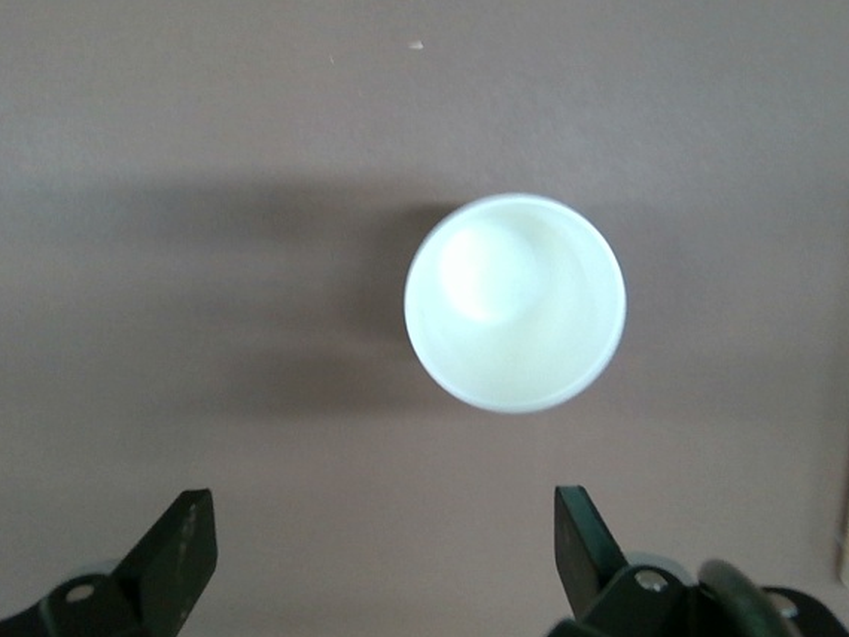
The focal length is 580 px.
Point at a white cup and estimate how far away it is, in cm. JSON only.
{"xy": [516, 298], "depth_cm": 27.0}
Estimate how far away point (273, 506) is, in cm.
30.1
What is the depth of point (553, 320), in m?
0.252
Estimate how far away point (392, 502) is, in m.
0.299
